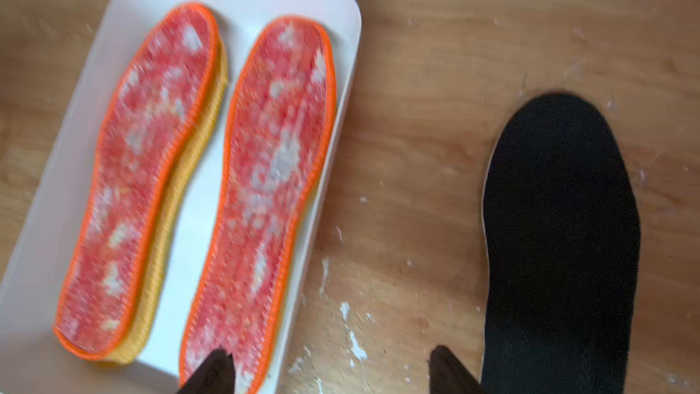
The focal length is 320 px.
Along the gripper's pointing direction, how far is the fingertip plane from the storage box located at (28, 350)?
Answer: 7.7 cm
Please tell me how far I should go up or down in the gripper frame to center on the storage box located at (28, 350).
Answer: 9.7 cm down
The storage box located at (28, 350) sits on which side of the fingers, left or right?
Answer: Left
